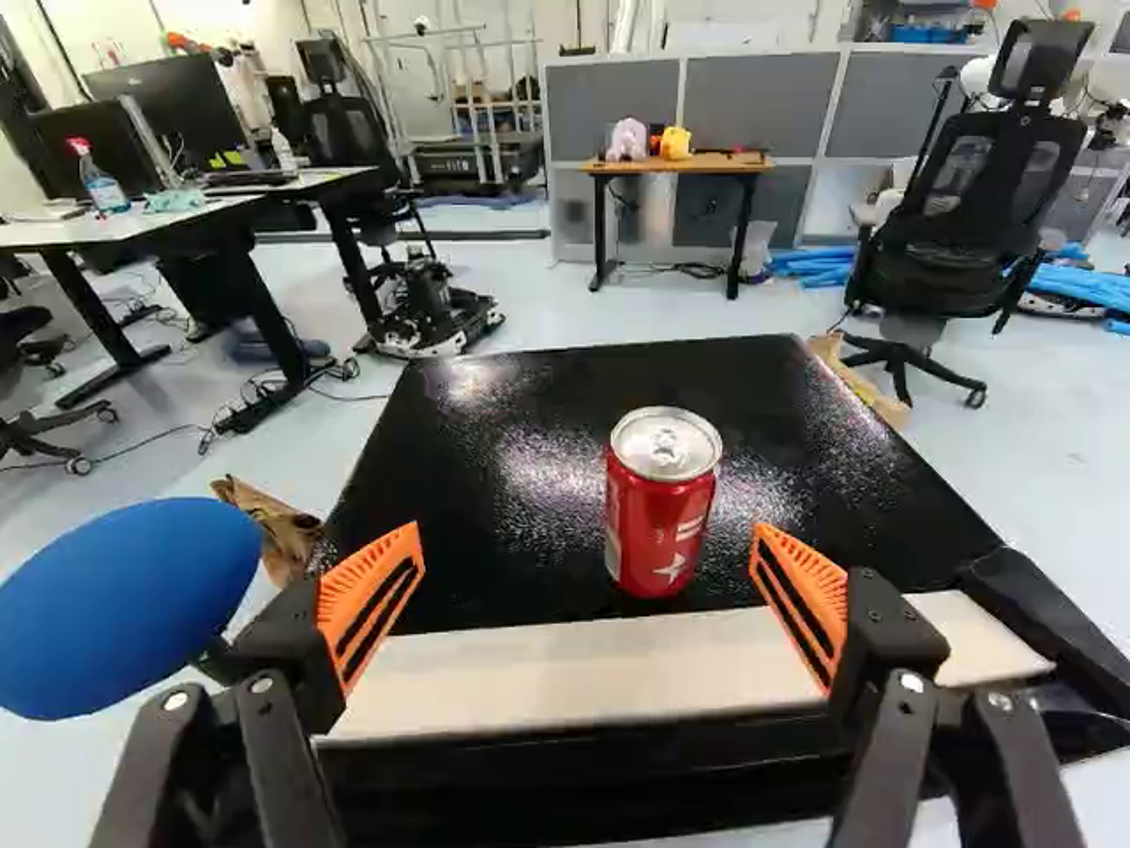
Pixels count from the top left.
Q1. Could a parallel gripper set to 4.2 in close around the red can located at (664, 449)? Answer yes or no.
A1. yes

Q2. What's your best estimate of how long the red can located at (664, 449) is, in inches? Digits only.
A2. 4.3

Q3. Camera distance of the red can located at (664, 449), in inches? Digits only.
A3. 8.1

